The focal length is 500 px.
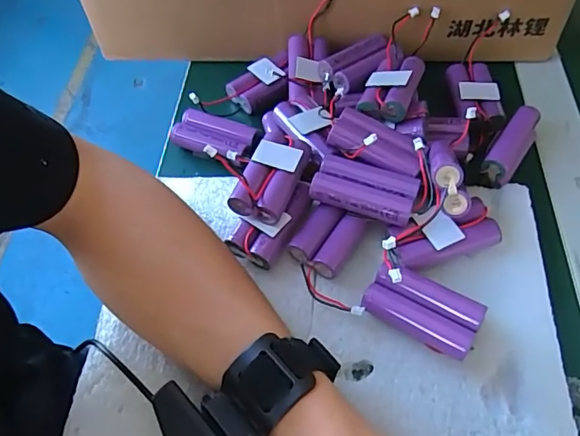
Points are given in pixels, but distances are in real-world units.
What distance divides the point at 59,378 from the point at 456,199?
1.178 ft

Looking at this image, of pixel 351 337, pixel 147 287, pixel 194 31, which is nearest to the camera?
pixel 147 287

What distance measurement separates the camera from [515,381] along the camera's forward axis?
28.5cm

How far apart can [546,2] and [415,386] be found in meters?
0.315

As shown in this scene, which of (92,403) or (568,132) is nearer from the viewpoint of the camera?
(92,403)

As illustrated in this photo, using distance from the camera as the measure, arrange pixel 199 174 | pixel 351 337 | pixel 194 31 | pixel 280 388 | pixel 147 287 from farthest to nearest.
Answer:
pixel 194 31 > pixel 199 174 > pixel 351 337 > pixel 147 287 > pixel 280 388

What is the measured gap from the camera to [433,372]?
29.1cm

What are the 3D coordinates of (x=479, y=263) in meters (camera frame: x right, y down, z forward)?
(0.124, 0.030, 0.326)

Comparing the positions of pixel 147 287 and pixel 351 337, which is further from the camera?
pixel 351 337

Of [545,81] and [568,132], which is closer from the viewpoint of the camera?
[568,132]

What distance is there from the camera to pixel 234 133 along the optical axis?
39.4 centimetres

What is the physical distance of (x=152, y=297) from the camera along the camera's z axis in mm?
269

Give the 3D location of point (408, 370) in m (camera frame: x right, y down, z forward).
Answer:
(0.070, 0.089, 0.293)

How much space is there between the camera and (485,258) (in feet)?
1.076

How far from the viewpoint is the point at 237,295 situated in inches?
10.53

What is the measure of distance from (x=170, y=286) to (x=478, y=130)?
0.892 ft

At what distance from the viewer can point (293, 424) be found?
0.754 ft

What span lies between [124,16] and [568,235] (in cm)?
39.6

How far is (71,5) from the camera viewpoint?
1884 mm

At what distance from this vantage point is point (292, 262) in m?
0.329

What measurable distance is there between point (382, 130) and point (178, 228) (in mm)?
159

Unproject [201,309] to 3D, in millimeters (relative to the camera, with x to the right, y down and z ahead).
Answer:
(-46, 48, 261)

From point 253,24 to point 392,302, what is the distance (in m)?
0.264
